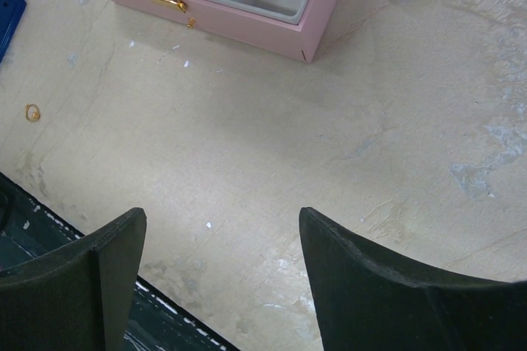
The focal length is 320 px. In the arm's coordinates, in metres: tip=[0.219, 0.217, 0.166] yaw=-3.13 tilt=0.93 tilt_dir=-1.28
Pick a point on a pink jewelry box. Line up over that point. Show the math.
Pink jewelry box: pixel (279, 25)
Going straight down, the gripper lands at: (281, 193)
Gap right in the image ≈ 0.014 m
Gap up in the image ≈ 0.118 m
Image right, in the arm's axes = (cos(yaw), sin(yaw)) = (cos(-3.13), sin(-3.13)) = (-1.000, -0.012)
Image up, in the arm's axes = (-sin(yaw), cos(yaw)) = (0.012, -1.000)
Move = gap right · image right + gap up · image up = 0.014 · (-1.000, -0.012) + 0.118 · (0.012, -1.000) = (-0.013, -0.118) m
New position = tip + move = (0.219, 0.217) + (-0.013, -0.118) = (0.206, 0.099) m
Length of the move = √((-0.013)² + (-0.118)²) = 0.119 m
Lined up already (within 0.02 m)? 0.119 ≥ 0.02, so no
